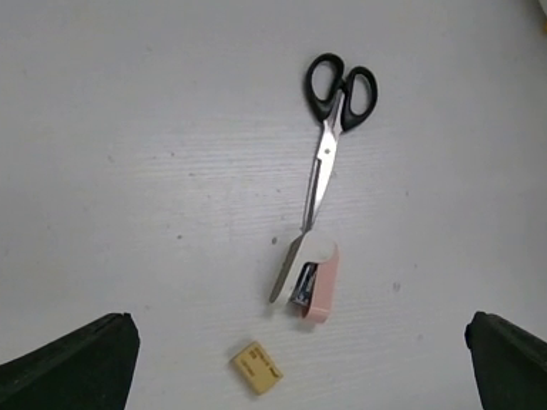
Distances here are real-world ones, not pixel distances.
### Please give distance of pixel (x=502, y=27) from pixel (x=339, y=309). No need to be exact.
34 centimetres

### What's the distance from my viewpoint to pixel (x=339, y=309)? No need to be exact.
42 centimetres

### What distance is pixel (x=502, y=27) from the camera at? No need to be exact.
56 centimetres

